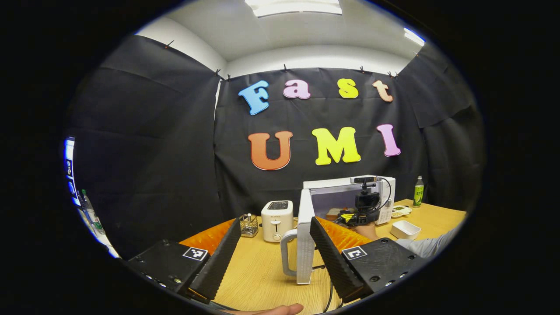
Operator: Estimate how far from the lens the surface at (369, 90) is.
Robot: about 90.5 cm
Operator: The white two-slot toaster at (277, 220) — depth?
Robot: about 44.5 cm
Operator: Which is nearer in depth, the white box-shaped microwave oven at (350, 197) or the surface at (230, 57)?
Robot: the white box-shaped microwave oven at (350, 197)
Operator: How far is the white two-slot toaster at (277, 220) to the white box-shaped microwave oven at (350, 197)?
Robot: about 29.1 cm
Operator: If I'm looking through this camera, how far away is the surface at (235, 256)?
Robot: about 34.0 cm
Operator: Tell me if the surface at (316, 122) is nearer to the camera than 60 cm. True or false?
Robot: false
Operator: Give me the depth of the surface at (291, 78).
Robot: about 101.9 cm
Operator: Depth to the surface at (240, 74), please.
Robot: about 110.2 cm
